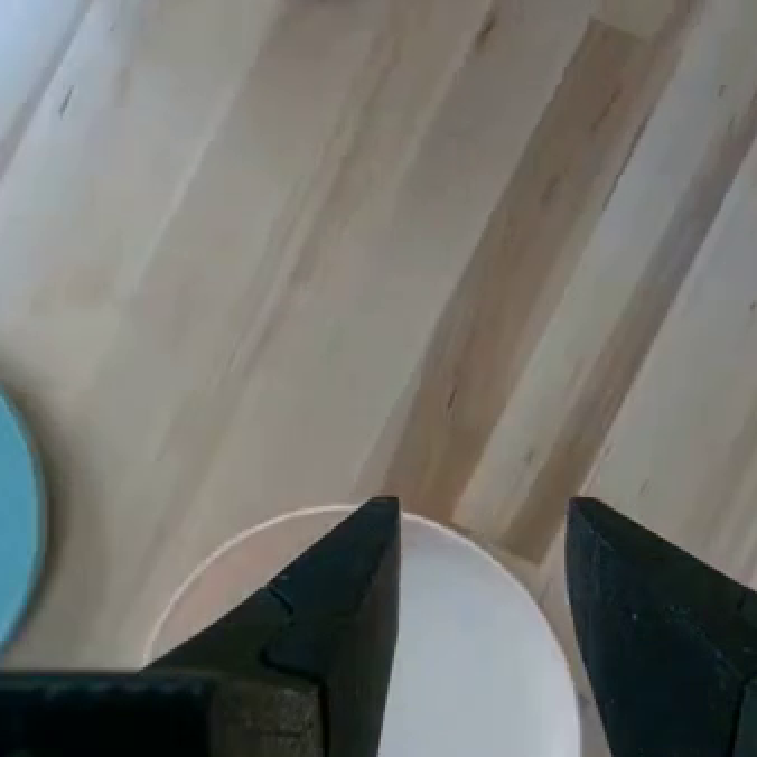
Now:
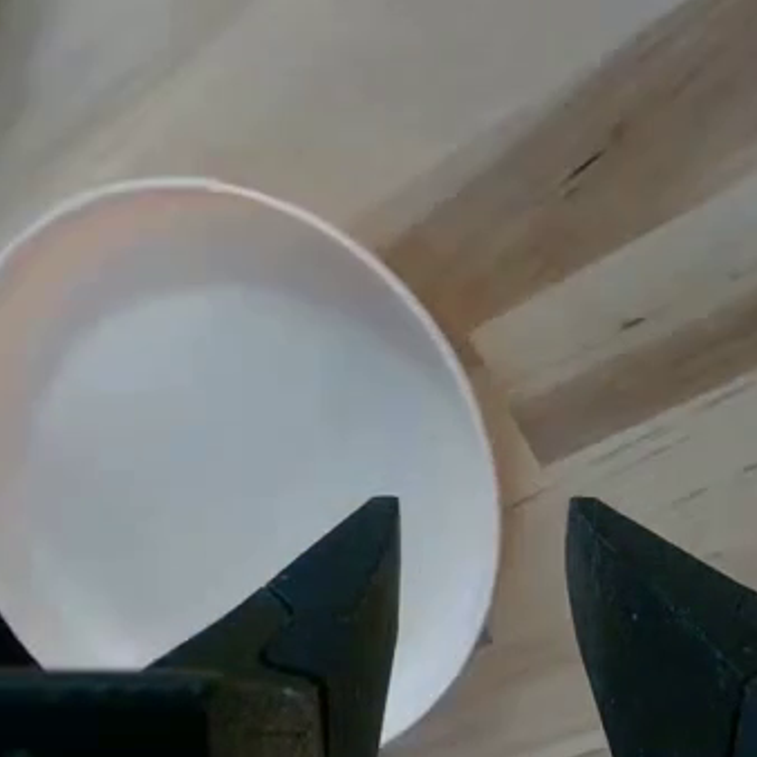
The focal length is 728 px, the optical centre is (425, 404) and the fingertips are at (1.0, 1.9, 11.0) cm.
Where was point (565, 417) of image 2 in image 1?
[532, 529]
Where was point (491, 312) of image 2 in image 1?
[456, 498]
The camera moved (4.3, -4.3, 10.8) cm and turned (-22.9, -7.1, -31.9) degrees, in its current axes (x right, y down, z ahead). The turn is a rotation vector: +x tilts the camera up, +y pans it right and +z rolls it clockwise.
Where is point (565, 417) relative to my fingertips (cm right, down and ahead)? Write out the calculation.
Same point in image 1: (532, 529)
Lens distortion: small
Without the rotation = (532, 529) rotated by (22.9, 7.1, 31.9) degrees = (618, 313)
Shift in y = 313 - 417 = -104 px
Pixels from centre = 313 - 404 = -91 px
Depth = (focal length * move down - pixels from centre * move ahead) / shift = (728 * (-4.3) - (-91) * 10.8) / (-104) = (-3130.4 - (-982.8)) / (-104) = -2147.6 / (-104) = 20.6 cm
Right of the camera = (x - centre x) * depth / focal length = (565 - 425) * 20.6 / 728 = 4.0 cm
Down from the camera = (y - centre y) * depth / focal length = (417 - 404) * 20.6 / 728 = 0.4 cm
Offset = (right, down, depth) - fingertips = (4.0, 0.4, 20.6) - (1.0, 1.9, 11.0) = (3.0, -1.5, 9.6) cm
If I closed now, would that point be between the fingertips? no
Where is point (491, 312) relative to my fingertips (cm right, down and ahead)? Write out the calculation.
Same point in image 1: (456, 498)
Lens distortion: small
Without the rotation = (456, 498) rotated by (22.9, 7.1, 31.9) degrees = (571, 244)
Shift in x = 571 - 491 = 80 px
Pixels from centre = 571 - 425 = 146 px
Depth = (focal length * move right - pixels from centre * move ahead) / shift = (728 * 4.3 - 146 * 10.8) / 80 = (3130.4 - 1576.8) / 80 = 1553.6 / 80 = 19.4 cm
Right of the camera = (x - centre x) * depth / focal length = (491 - 425) * 19.4 / 728 = 1.8 cm
Down from the camera = (y - centre y) * depth / focal length = (312 - 404) * 19.4 / 728 = -2.5 cm
Offset = (right, down, depth) - fingertips = (1.8, -2.5, 19.4) - (1.0, 1.9, 11.0) = (0.8, -4.4, 8.4) cm
If I closed now, would that point be between the fingertips? no
